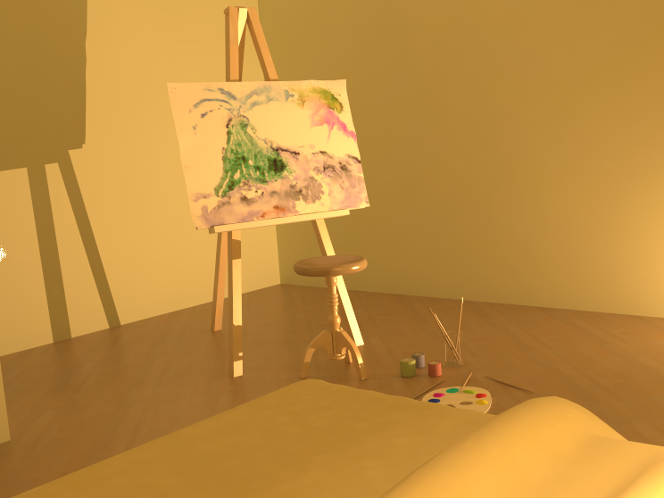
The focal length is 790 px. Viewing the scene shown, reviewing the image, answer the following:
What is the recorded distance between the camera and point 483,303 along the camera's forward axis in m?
5.11

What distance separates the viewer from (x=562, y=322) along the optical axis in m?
4.47

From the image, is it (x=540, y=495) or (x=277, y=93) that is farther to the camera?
(x=277, y=93)

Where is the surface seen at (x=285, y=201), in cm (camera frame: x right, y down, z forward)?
(-24, -25, 408)

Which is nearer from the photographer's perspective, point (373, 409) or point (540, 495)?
point (540, 495)

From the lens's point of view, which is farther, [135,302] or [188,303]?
[188,303]

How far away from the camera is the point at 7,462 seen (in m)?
2.99

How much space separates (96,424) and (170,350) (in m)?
1.17

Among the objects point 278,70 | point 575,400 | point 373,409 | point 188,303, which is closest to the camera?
point 373,409

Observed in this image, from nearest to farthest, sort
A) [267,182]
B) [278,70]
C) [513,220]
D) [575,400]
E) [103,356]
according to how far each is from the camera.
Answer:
[575,400]
[267,182]
[103,356]
[513,220]
[278,70]

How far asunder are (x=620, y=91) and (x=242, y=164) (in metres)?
2.15

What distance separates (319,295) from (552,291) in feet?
5.64

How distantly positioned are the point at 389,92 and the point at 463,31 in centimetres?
68

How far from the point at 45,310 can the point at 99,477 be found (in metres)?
3.36

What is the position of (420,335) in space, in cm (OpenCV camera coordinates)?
(50, 48, 443)

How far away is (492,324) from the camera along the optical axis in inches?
179

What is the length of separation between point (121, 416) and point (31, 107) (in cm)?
222

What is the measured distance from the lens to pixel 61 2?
485 centimetres

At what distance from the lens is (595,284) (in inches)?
183

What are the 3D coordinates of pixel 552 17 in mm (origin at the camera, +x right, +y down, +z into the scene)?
(1283, -1345, 4578)

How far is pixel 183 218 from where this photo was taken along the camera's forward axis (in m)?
5.61

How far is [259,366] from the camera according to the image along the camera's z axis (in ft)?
13.2

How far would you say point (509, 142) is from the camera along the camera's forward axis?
488cm
